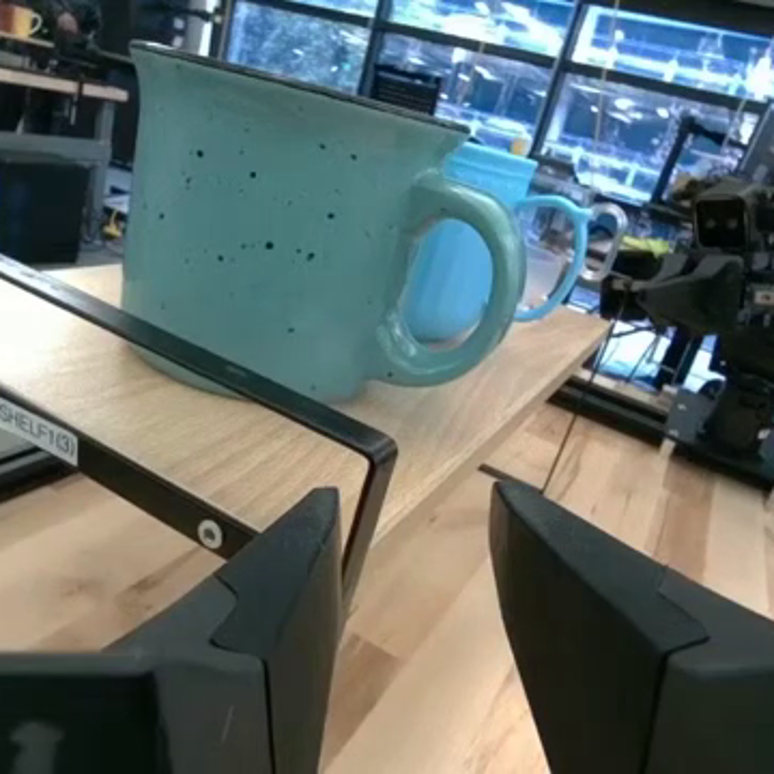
To bring the tool in line with the teal mug at (278, 216), nudge it left.
In the pointing direction, the distance still to close between the jaws and the teal mug at (278, 216) is 4.2 in.
